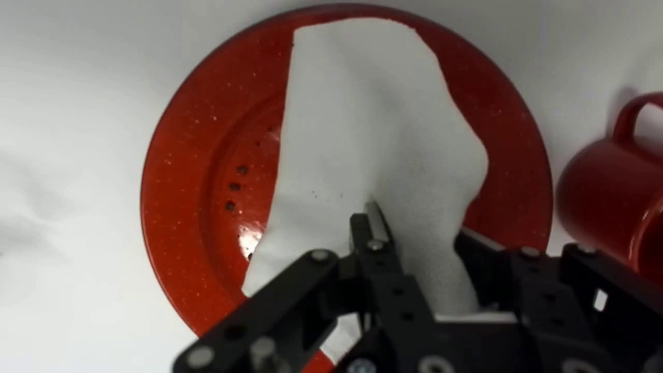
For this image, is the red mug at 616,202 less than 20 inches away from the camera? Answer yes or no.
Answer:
Yes
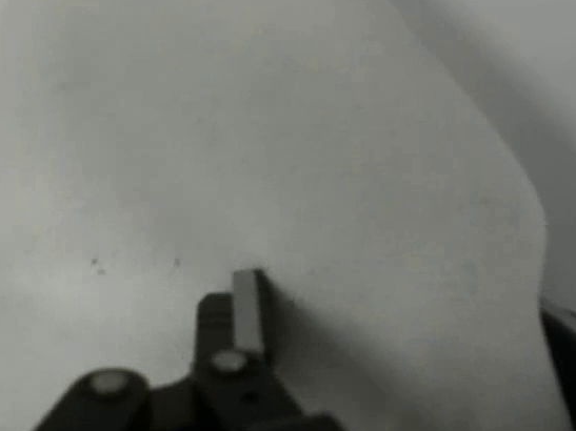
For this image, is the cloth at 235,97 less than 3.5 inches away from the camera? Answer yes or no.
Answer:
No
